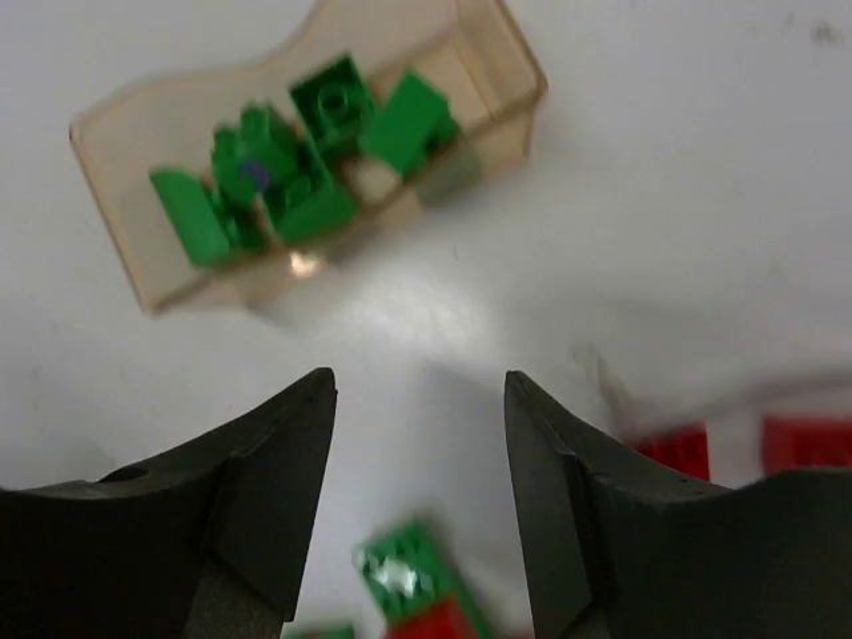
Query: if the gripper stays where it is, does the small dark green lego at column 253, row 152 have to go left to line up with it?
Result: no
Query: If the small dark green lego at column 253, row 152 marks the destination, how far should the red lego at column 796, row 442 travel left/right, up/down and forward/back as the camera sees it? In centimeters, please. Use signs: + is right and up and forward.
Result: (-20.4, +11.0, +0.7)
